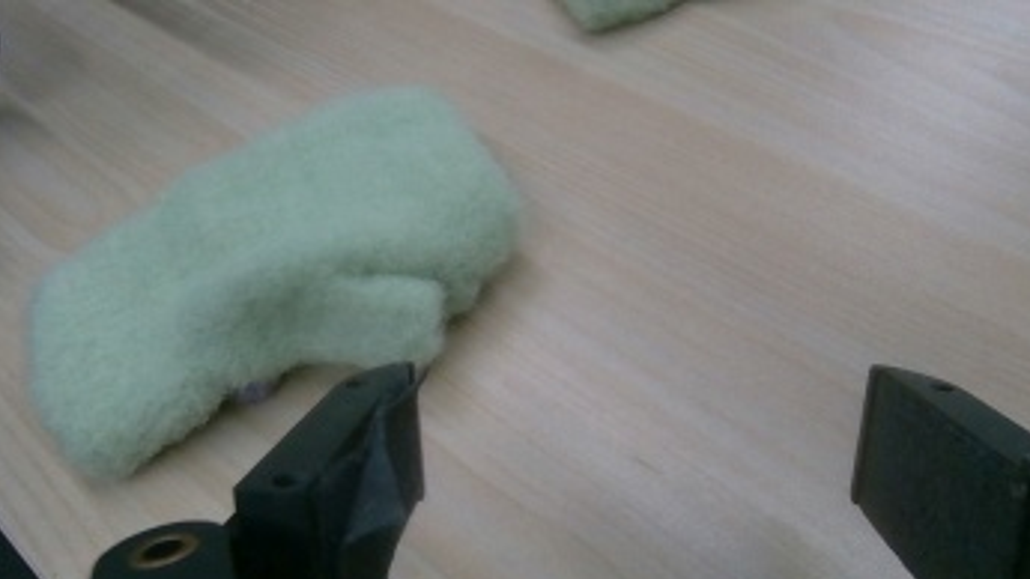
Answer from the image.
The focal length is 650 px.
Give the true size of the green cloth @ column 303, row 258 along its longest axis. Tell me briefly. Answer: Roughly 11.4 cm.
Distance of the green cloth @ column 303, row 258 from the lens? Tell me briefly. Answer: About 13.8 cm from the camera.
